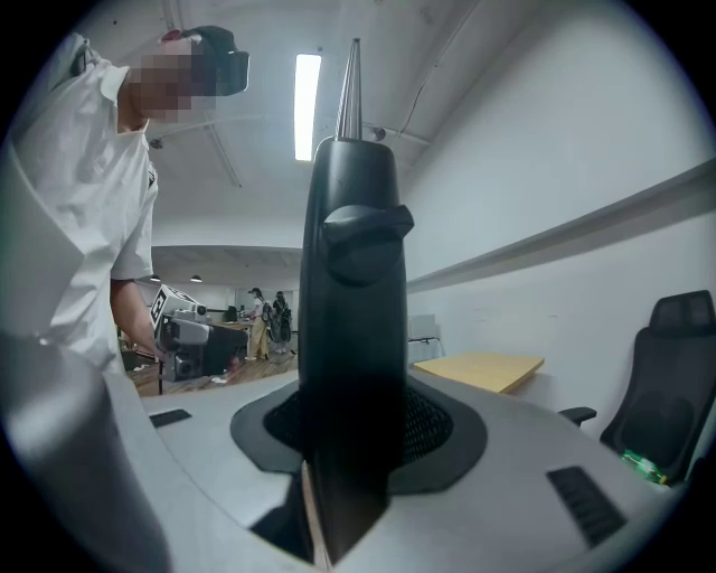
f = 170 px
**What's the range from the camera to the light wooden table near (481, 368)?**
Somewhere near 84.1 centimetres.

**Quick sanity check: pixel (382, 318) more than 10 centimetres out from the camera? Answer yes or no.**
No

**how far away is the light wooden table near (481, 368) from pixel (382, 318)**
About 118.4 centimetres apart.

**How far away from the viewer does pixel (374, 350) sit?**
I'd say 7.2 centimetres.

